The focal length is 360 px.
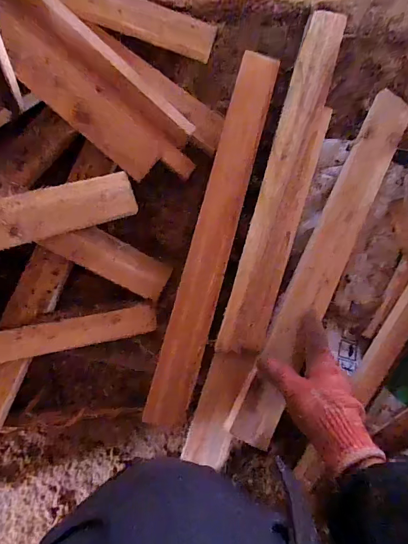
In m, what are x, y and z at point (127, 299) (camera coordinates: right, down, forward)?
(-0.101, 0.036, 0.476)

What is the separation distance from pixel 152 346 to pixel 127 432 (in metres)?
0.123

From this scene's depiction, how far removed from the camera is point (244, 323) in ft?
1.399

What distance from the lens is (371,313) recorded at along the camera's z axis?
48.7 centimetres

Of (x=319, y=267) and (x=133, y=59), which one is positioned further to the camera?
(x=133, y=59)

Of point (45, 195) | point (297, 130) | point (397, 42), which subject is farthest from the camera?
point (397, 42)

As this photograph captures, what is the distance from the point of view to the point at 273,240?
44.6cm

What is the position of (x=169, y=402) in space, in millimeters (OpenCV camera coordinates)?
(-40, 155, 430)

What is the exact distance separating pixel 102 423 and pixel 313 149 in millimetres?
464

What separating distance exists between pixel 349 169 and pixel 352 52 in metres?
0.199

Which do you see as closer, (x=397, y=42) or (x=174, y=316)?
(x=174, y=316)

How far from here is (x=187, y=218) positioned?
1.601 ft

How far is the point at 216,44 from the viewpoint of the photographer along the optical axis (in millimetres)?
546

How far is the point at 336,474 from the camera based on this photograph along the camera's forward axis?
309 millimetres

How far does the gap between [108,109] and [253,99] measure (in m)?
0.194

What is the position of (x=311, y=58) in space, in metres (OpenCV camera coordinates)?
(0.149, -0.297, 0.505)

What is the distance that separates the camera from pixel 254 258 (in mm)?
445

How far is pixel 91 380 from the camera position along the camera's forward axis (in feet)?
1.580

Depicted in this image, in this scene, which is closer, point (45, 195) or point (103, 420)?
point (45, 195)

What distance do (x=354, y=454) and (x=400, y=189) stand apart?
370 millimetres

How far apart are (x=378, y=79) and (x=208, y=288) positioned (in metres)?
0.401

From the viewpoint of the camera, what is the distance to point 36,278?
46.4 centimetres

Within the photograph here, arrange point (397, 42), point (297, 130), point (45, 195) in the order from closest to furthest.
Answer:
point (45, 195) < point (297, 130) < point (397, 42)
